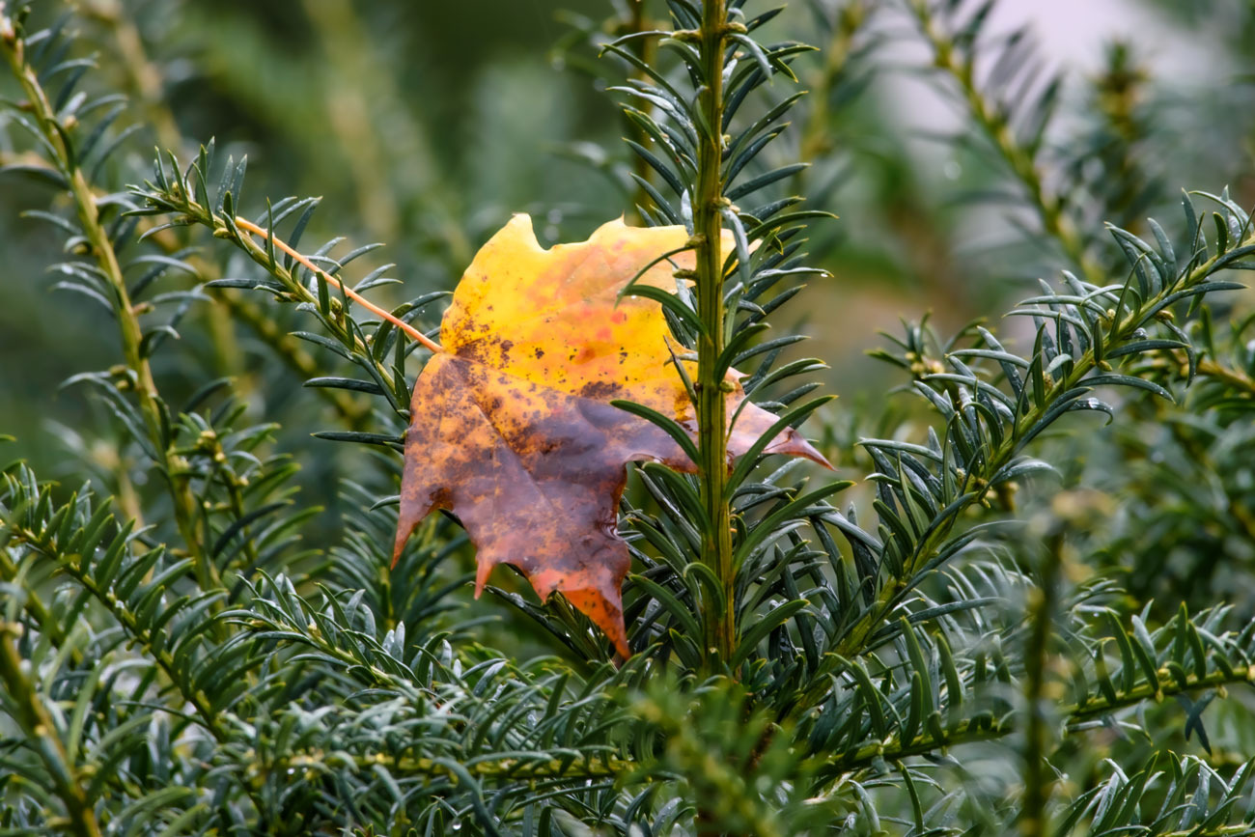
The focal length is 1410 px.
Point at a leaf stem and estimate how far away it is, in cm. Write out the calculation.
Location: (340, 284)
Opposite edges: (235, 218), (443, 349)
Apparent size = √((443 - 235)² + (349 - 218)²) = 246 px
Real size ≈ 6.3 cm
Depth = focal length × real size / apparent size = 1410 × 6.3 / 246 = 36.1 cm
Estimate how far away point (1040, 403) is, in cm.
34.8
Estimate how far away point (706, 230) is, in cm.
33.1
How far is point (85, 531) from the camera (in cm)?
35.7
